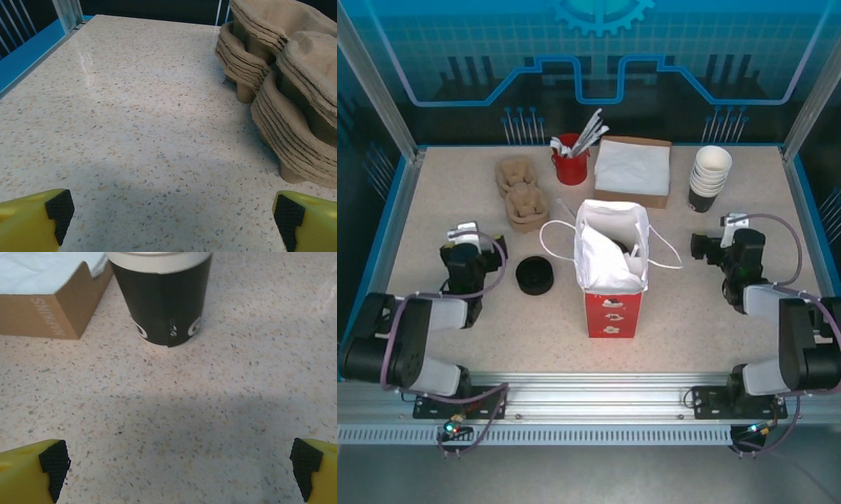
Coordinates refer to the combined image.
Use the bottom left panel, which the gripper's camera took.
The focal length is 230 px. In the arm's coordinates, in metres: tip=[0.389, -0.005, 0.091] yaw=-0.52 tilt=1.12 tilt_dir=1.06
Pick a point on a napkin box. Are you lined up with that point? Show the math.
Napkin box: at (40, 311)
Spot straight below the gripper: (182, 488)
Offset right in the image ≈ -0.130 m
Offset up in the image ≈ 0.143 m
Image right, in the arm's axes = (cos(yaw), sin(yaw)) = (cos(-0.52), sin(-0.52)) = (0.868, -0.497)
Image up, in the arm's axes = (-sin(yaw), cos(yaw)) = (0.497, 0.868)
Move = offset right · image right + offset up · image up = -0.130 · (0.868, -0.497) + 0.143 · (0.497, 0.868) = (-0.042, 0.189) m
Goal = tip + move = (0.389, -0.005) + (-0.042, 0.189) = (0.347, 0.184) m
Distance to move = √((-0.042)² + 0.189²) = 0.194 m
Lined up (within 0.02 m)? 0.194 ≥ 0.02, so no
